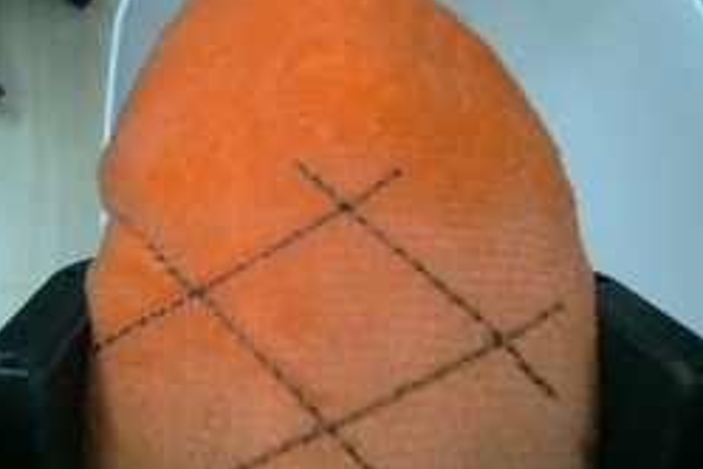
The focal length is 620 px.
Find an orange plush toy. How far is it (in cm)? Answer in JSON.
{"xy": [343, 281], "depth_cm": 6.9}
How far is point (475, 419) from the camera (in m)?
0.066
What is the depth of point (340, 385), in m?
0.067
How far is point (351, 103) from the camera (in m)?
0.072
